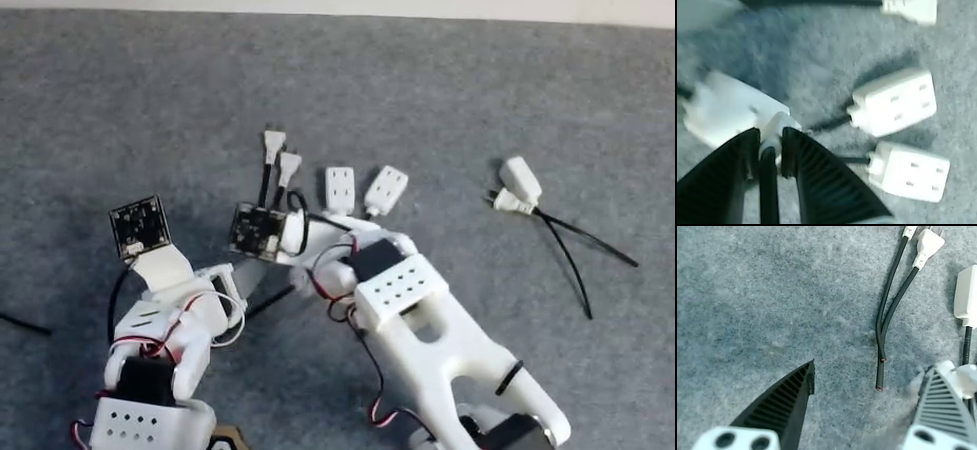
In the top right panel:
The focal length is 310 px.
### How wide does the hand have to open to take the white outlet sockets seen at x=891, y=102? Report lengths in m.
0.035 metres.

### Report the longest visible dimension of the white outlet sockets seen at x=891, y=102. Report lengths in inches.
2.2 inches.

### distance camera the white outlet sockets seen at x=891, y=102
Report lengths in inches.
7.4 inches.

